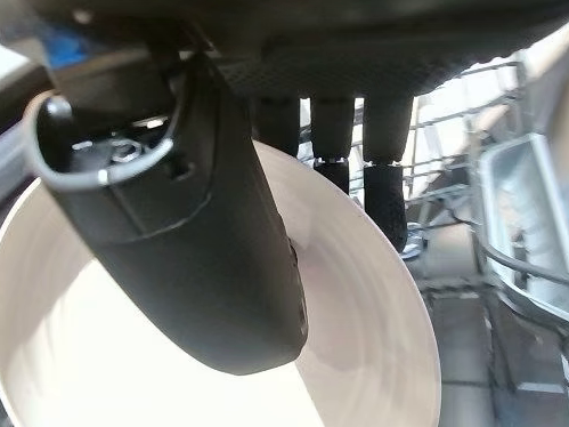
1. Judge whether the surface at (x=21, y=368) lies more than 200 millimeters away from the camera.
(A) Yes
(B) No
B
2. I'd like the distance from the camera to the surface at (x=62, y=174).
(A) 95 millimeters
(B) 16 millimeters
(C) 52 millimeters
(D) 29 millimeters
C
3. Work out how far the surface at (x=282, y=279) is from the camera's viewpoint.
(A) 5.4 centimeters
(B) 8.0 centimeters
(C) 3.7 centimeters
B
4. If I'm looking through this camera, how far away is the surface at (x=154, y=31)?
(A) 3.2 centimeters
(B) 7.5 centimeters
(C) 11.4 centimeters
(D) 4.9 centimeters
D
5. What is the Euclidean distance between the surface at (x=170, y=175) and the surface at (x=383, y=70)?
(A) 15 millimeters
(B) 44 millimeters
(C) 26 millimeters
B
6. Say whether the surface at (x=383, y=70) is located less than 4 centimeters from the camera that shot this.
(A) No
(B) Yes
A
